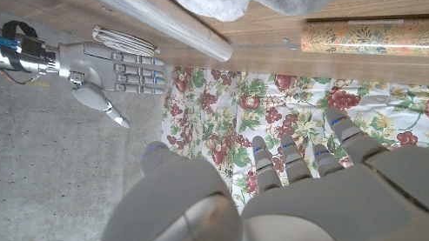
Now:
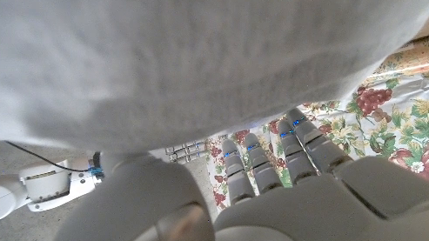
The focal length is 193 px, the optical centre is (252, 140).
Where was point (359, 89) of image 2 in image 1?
[333, 88]
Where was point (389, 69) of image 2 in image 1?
[374, 40]
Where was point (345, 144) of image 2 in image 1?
[305, 138]
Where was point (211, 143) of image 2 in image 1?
[173, 100]
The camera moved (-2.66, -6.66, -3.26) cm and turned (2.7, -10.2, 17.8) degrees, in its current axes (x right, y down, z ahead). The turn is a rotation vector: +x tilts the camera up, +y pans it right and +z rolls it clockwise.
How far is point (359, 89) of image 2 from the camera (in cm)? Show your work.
In image 1: (333, 88)
Lens distortion: small, but non-square pixels can throw off triangulation
Depth ~ 61.1 cm
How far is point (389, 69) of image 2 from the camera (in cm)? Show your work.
In image 1: (374, 40)
Lens distortion: small, but non-square pixels can throw off triangulation
Depth ~ 25.2 cm
